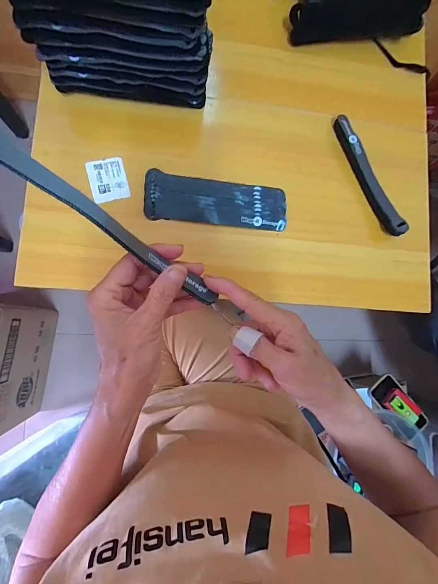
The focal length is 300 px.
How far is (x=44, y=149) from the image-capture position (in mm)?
401

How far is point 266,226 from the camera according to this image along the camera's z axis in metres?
0.43

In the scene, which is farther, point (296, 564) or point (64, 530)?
point (64, 530)

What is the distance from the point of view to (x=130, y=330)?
0.22m

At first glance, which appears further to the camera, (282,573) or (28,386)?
(28,386)

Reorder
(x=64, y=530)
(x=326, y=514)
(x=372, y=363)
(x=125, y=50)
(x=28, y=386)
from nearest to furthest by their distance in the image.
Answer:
(x=326, y=514), (x=64, y=530), (x=125, y=50), (x=28, y=386), (x=372, y=363)

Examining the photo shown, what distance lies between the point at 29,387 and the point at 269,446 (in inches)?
27.37

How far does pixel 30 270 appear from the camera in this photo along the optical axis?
39.4 centimetres

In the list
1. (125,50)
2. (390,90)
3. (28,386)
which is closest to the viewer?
(125,50)

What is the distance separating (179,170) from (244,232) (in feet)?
0.42

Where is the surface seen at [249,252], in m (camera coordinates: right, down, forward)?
(0.044, -0.056, 0.430)

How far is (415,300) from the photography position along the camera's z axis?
18.10 inches

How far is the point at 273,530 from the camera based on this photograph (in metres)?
0.21

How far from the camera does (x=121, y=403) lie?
22.3cm

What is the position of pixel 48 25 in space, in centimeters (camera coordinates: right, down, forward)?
(-18.8, -29.4, 32.9)

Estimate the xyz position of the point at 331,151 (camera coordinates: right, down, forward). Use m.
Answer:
(0.173, -0.217, 0.459)

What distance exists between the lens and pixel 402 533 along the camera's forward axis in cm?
22.2

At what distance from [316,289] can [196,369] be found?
220 mm

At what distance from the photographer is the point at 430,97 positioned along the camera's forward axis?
77.1cm

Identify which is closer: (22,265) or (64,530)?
(64,530)

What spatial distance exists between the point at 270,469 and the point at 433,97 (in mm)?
973

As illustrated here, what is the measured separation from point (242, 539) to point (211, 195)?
1.243ft

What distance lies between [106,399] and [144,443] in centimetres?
15.9
